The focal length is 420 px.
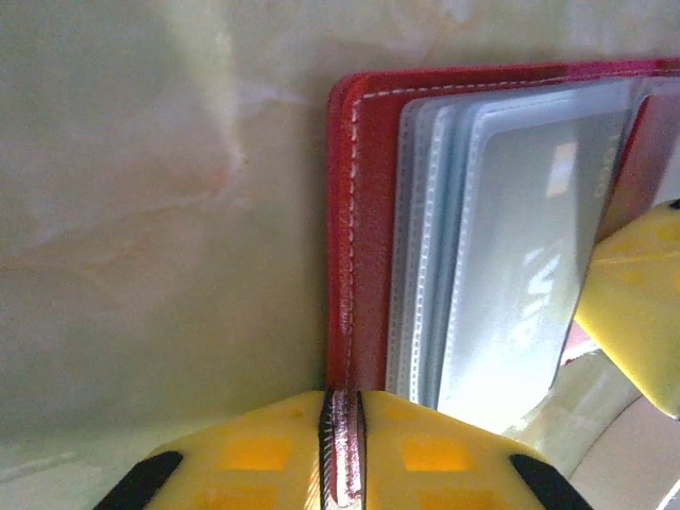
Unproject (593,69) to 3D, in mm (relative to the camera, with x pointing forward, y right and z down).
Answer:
(97, 59, -43)

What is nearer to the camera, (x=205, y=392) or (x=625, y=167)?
(x=205, y=392)

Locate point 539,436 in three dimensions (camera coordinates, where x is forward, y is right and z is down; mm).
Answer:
(180, 87, 79)

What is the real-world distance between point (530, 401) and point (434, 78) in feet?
0.32

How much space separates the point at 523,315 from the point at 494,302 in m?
0.01

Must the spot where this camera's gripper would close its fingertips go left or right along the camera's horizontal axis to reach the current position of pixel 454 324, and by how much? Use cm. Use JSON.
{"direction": "right", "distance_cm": 2.2}

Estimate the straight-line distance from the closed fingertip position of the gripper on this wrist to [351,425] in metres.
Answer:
0.009

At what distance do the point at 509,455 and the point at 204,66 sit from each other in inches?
2.83

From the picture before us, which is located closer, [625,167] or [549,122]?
[549,122]

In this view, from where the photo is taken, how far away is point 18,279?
5.4cm

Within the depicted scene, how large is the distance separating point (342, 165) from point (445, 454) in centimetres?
5.1

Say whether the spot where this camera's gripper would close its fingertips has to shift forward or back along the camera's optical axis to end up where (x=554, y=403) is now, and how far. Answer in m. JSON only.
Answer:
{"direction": "forward", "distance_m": 0.079}

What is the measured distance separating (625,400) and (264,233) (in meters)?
0.25

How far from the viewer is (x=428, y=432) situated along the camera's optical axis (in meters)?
0.07

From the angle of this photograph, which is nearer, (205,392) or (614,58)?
(205,392)

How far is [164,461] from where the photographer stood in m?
0.06

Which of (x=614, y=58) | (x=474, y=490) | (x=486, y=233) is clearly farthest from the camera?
(x=614, y=58)

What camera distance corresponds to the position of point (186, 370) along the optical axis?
0.07m

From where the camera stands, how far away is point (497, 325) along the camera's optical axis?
0.10 meters

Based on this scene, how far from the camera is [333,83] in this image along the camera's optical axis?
66 mm

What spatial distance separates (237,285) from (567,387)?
0.533ft

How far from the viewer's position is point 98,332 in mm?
62

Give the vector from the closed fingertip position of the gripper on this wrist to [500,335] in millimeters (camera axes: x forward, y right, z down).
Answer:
(2, 36, -11)

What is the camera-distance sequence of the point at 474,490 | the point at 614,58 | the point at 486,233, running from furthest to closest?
1. the point at 614,58
2. the point at 486,233
3. the point at 474,490

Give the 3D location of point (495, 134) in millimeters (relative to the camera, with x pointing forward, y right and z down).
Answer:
(71, 27, -20)

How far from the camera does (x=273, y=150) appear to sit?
6.5cm

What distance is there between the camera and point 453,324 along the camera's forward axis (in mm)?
85
